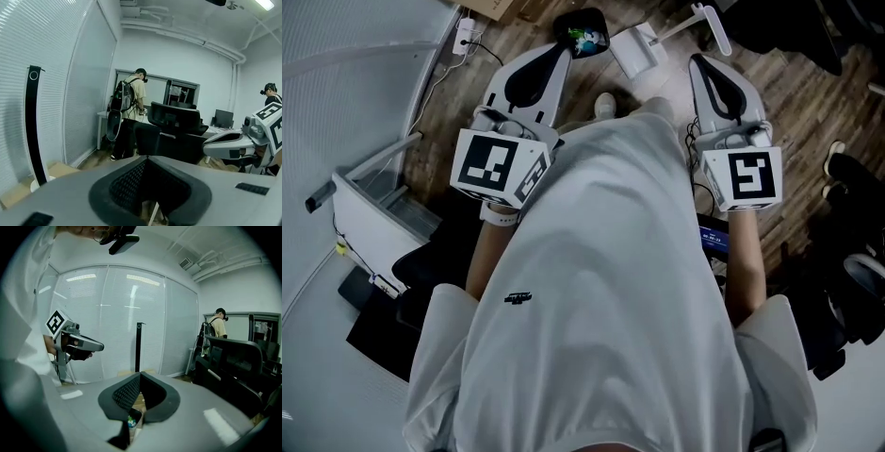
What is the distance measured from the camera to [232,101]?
2.269 meters

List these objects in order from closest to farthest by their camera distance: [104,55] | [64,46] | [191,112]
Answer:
1. [191,112]
2. [64,46]
3. [104,55]

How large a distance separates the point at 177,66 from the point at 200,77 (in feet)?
2.220

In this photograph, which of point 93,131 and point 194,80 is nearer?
point 93,131

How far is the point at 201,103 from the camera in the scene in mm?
2347

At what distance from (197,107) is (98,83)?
2359 mm

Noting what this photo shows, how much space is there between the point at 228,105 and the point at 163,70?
217.2 centimetres

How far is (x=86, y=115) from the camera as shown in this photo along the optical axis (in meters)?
1.515

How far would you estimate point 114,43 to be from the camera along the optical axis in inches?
75.55

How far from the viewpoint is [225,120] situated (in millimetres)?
2159

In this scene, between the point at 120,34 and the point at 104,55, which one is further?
the point at 120,34

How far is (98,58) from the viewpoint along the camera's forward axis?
1.498m

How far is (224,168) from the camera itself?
163.0cm

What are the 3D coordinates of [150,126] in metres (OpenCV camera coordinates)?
(0.057, 0.084, 0.625)

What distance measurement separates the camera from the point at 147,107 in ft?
7.687

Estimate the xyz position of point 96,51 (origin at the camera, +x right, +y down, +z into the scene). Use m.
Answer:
(-0.710, -0.950, 1.352)

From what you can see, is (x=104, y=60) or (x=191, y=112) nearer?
(x=191, y=112)

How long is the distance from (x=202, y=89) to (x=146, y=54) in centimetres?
169.1

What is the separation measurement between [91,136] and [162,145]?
1621 millimetres

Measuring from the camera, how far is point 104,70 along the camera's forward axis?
1.830 meters

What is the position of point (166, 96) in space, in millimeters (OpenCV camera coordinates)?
(653, -430, 2526)

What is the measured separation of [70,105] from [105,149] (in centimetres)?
124.7

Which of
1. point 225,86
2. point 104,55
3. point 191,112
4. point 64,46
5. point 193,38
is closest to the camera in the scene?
point 191,112
